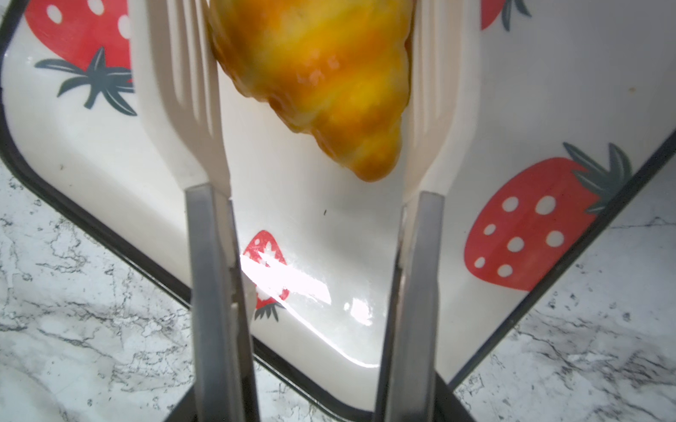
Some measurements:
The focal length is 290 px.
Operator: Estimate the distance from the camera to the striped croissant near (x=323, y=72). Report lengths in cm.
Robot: Approx. 8.2 centimetres
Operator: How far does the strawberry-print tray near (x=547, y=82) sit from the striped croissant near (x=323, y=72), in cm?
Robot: Approx. 11.5 centimetres
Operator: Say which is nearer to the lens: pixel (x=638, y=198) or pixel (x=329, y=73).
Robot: Pixel (x=329, y=73)
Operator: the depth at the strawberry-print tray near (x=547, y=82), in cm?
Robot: Approx. 13.5 centimetres
